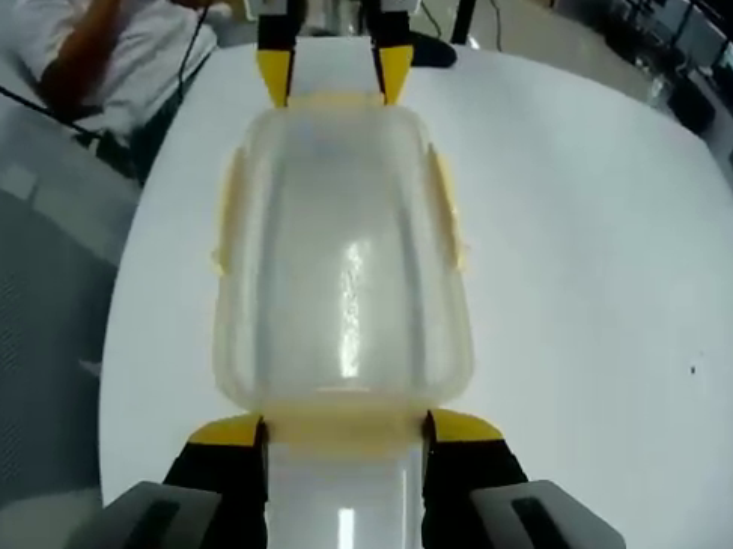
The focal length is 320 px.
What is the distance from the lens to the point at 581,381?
204 millimetres

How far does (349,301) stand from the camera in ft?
0.561

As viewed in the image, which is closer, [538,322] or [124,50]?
[538,322]

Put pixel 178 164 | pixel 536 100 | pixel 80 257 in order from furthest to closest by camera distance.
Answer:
pixel 536 100 > pixel 178 164 > pixel 80 257

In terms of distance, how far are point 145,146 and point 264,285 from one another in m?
0.609

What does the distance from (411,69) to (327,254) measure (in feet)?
0.983

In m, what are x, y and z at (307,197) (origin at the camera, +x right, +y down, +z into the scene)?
(-0.036, -0.048, 0.192)

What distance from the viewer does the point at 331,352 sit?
0.527ft

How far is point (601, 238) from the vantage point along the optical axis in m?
0.257

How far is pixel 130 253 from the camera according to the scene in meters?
0.222

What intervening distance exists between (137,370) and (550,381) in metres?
0.312

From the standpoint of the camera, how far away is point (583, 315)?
22.5 cm

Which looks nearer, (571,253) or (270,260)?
(270,260)

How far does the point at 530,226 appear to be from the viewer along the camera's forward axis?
0.254 m

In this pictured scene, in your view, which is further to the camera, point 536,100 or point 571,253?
point 536,100

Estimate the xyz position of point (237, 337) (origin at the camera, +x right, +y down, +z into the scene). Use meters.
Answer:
(-0.071, 0.036, 0.164)

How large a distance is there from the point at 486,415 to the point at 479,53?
0.475 m

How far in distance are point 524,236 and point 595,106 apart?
351 millimetres

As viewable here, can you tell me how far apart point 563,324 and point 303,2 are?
291 mm

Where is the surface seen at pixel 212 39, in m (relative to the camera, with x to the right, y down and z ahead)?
(-0.345, -0.545, 0.524)

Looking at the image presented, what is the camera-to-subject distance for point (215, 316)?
0.205m

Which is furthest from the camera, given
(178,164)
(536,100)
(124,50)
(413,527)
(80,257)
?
(124,50)

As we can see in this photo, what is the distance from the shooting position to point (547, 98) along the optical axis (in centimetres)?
34.3
